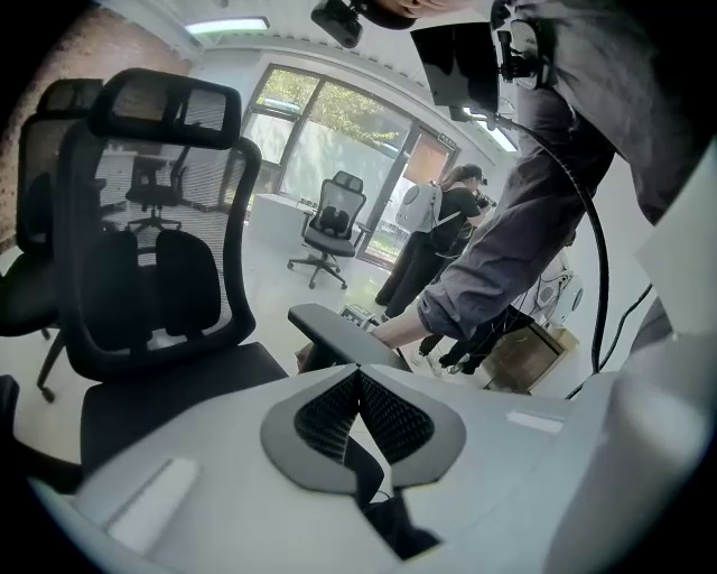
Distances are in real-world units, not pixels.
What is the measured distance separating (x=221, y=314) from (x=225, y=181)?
33.5 cm

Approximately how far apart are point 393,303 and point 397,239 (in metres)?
1.787

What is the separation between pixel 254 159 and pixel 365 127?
270.7 centimetres

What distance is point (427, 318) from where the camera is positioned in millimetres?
322

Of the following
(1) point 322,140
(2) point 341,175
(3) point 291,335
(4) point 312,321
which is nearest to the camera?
(4) point 312,321

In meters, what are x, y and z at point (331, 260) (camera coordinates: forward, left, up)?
(1.898, 0.295, 0.261)

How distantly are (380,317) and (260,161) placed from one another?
1.483 metres

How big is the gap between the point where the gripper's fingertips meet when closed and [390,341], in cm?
26.9

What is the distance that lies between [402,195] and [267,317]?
2.672 metres

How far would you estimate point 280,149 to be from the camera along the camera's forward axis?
80.99 inches

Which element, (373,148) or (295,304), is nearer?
(295,304)

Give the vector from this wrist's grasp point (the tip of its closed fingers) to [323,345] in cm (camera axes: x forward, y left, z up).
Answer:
(15.4, 6.3, -4.9)

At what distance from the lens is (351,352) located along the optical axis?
0.819ft

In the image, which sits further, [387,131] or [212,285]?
[387,131]

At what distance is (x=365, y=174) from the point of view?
2400 mm

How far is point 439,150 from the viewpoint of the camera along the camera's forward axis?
224.1 cm

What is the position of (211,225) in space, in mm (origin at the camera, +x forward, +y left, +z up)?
(311, 340, 135)

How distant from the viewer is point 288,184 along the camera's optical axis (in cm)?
233.2

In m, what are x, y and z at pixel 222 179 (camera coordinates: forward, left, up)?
(0.309, 0.330, 0.254)

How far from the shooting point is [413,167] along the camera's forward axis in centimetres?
237.6

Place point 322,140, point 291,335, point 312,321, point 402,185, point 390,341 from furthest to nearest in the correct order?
point 402,185, point 322,140, point 291,335, point 390,341, point 312,321

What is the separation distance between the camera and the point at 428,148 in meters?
2.227

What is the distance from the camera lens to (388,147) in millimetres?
2222

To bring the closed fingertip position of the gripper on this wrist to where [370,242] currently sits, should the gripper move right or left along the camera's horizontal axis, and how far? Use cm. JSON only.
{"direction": "right", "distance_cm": 22.8}

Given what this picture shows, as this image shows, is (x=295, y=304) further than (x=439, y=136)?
No

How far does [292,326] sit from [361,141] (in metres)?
2.752

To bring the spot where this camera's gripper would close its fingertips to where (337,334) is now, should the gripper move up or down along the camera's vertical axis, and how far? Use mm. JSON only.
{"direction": "down", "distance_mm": 35}
